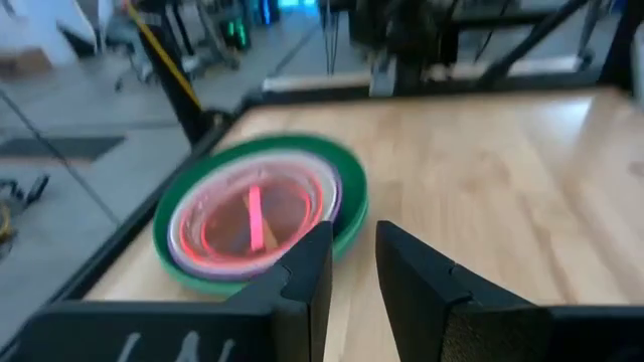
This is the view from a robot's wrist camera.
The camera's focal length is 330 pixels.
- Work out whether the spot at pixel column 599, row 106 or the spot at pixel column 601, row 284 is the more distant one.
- the spot at pixel column 599, row 106
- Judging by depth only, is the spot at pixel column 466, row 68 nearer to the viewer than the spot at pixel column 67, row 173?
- yes
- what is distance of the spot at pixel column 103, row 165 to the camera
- 2.545 metres
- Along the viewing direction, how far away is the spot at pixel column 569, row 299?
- 0.284 metres
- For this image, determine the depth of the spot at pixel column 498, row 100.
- 0.613 metres
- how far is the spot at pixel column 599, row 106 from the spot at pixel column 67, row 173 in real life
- 3.158 metres
